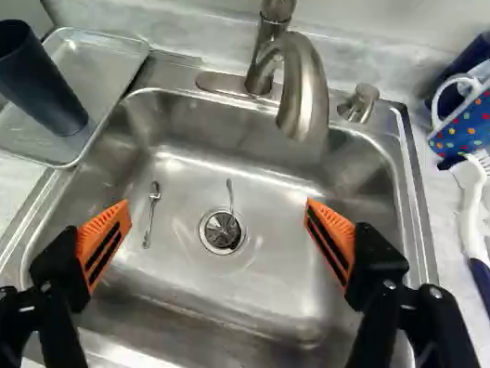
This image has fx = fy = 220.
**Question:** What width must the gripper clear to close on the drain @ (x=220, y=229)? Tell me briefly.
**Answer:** Measured across, the drain @ (x=220, y=229) comes to 110 mm.

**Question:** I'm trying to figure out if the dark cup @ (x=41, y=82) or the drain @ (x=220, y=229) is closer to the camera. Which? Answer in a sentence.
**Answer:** The nearer to the camera, of the dark cup @ (x=41, y=82) and the drain @ (x=220, y=229), is the dark cup.

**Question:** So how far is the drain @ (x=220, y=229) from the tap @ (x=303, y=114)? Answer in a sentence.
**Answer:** A straight line from the drain @ (x=220, y=229) to the tap @ (x=303, y=114) would be 410 mm long.

